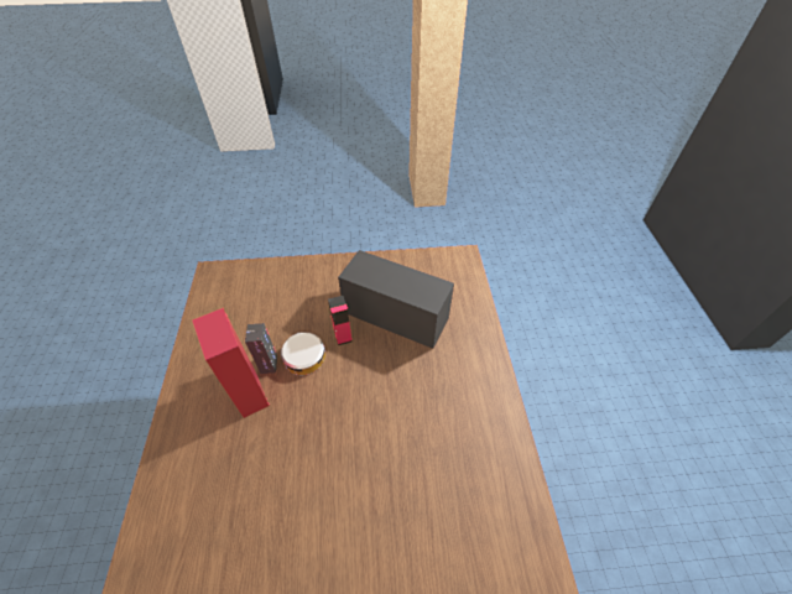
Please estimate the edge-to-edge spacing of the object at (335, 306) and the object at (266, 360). Approx. 12.5 cm.
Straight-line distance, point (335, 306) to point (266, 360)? Approx. 17.0 cm.
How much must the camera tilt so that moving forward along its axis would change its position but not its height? Approx. 51 deg.
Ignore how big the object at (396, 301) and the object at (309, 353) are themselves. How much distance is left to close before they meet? Approx. 9.4 cm.
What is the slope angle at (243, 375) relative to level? Approx. 90 deg.
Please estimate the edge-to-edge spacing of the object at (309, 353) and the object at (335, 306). Approx. 3.0 cm.
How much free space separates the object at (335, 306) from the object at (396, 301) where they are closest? Approx. 3.4 cm.
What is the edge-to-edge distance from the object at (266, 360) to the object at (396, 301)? Approx. 17.0 cm.
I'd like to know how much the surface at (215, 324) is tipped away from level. Approx. 0 deg.
